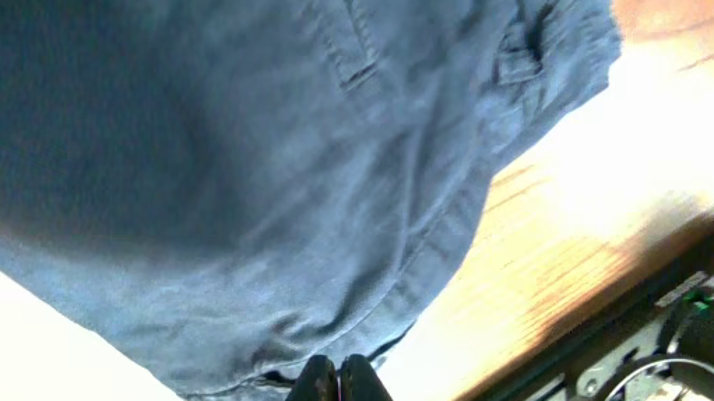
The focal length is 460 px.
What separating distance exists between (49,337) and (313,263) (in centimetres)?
9.7

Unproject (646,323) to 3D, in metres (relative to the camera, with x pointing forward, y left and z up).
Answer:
(0.286, -0.181, -0.077)

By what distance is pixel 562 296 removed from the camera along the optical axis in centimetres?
28.0

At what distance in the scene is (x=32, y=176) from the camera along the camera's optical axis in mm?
131

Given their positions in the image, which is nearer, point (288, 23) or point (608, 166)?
point (288, 23)

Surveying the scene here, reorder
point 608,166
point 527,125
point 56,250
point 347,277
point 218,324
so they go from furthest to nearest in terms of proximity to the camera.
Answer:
point 608,166, point 527,125, point 347,277, point 218,324, point 56,250

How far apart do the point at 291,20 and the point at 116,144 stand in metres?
0.07

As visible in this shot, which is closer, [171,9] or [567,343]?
[171,9]

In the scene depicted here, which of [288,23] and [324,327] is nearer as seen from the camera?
[288,23]

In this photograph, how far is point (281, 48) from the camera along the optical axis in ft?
0.52

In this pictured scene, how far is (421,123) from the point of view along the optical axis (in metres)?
0.19

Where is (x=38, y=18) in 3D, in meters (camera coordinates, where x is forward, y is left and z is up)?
(0.124, 0.089, 0.051)

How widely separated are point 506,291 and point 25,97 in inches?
9.17

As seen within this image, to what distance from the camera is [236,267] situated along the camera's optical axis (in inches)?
6.50

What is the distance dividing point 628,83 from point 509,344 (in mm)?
159

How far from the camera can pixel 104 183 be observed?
0.462 feet

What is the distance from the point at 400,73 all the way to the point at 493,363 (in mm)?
182

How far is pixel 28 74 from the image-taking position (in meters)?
0.13

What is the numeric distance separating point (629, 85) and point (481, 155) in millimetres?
105

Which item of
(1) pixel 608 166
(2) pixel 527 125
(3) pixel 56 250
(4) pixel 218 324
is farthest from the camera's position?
(1) pixel 608 166

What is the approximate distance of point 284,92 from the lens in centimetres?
16.2

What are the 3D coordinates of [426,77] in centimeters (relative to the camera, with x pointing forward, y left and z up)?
(18.8, -2.8, 5.0)

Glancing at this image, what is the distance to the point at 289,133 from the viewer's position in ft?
0.55
